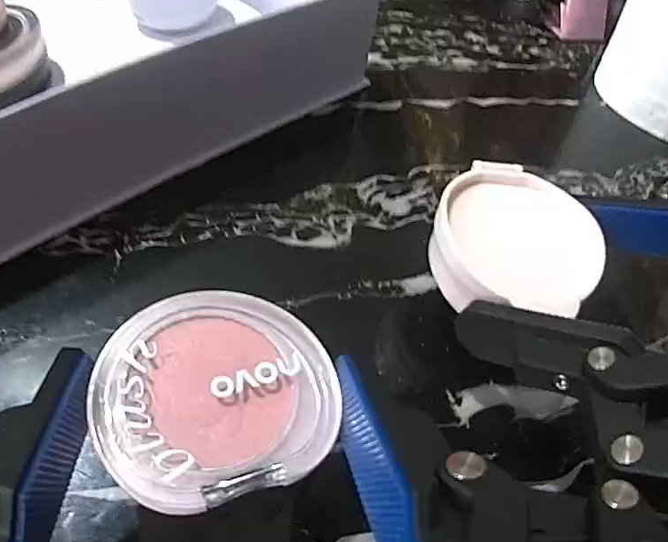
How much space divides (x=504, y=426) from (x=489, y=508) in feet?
0.340

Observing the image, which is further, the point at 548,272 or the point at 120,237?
the point at 120,237

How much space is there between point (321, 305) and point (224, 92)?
0.088 meters

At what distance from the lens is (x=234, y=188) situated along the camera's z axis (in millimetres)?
210

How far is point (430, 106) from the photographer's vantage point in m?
0.265

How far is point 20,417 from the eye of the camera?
3.33 inches

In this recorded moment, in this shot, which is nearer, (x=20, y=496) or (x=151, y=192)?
(x=20, y=496)

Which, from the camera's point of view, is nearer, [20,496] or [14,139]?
[20,496]

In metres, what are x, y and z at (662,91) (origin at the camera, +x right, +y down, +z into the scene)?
(0.204, -0.098, 0.274)

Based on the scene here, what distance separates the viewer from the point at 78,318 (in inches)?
6.53

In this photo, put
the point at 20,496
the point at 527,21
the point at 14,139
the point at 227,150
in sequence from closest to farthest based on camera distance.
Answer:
the point at 20,496 < the point at 14,139 < the point at 227,150 < the point at 527,21

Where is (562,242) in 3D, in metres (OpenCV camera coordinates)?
(0.076, -0.008, 0.170)

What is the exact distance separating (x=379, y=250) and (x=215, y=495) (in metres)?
0.121

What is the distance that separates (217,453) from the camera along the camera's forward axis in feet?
0.356

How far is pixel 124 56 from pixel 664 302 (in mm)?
286

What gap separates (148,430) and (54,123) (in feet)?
0.336

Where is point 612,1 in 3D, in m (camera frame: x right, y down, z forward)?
(0.223, -0.191, 0.340)

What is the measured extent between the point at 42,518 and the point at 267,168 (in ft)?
0.555

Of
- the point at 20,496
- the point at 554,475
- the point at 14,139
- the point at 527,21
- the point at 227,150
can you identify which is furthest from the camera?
the point at 527,21

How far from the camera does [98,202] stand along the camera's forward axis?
0.187m

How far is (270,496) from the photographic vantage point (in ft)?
0.482

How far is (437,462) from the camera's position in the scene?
88mm

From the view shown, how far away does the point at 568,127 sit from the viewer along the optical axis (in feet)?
0.915
